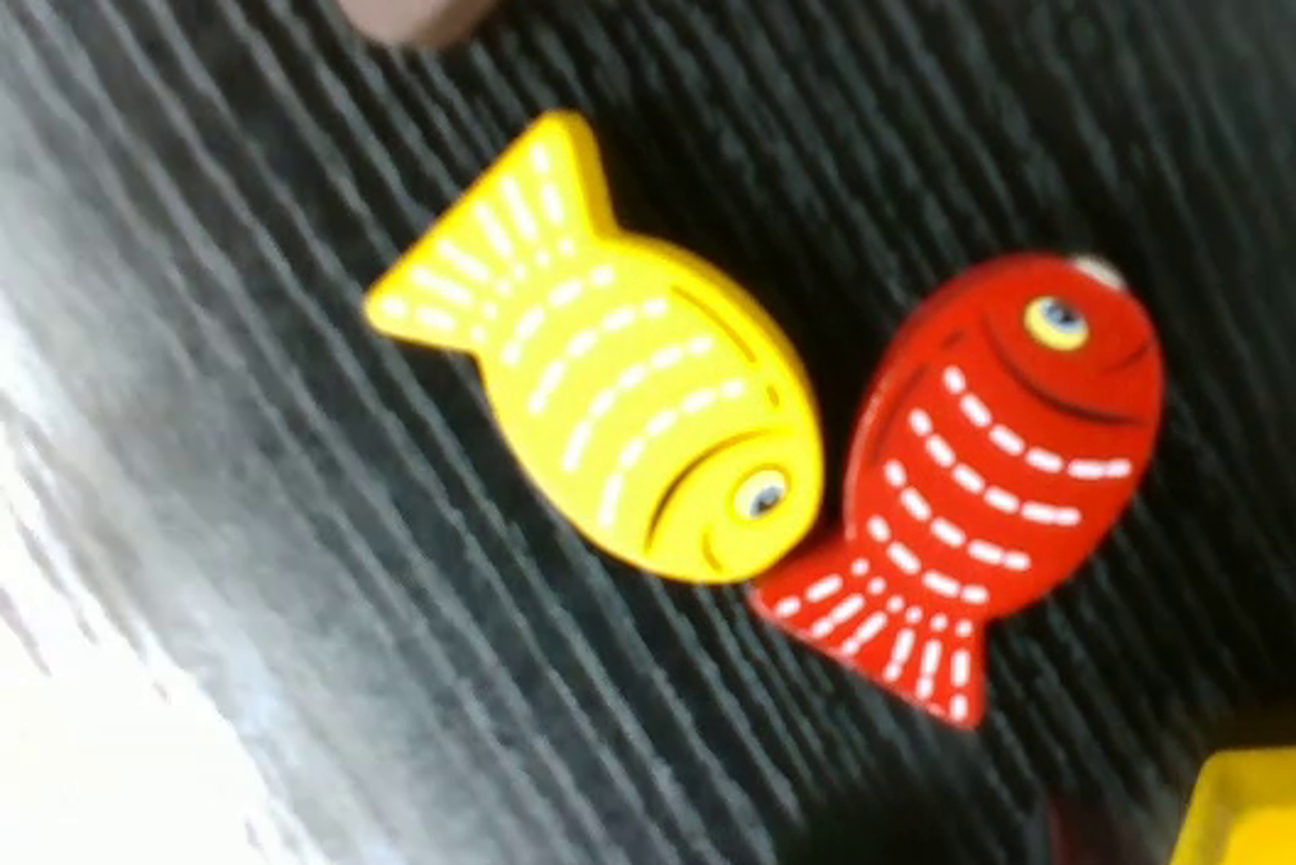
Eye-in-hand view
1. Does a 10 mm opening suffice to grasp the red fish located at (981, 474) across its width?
no
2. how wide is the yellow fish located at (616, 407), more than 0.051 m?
no
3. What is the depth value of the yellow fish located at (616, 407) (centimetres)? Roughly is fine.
Maybe 12 cm.
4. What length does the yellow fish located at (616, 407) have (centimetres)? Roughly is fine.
close to 4 cm
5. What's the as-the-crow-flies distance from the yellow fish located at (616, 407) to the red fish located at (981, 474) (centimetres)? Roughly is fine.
~3 cm
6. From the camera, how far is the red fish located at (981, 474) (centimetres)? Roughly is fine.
Around 13 cm.
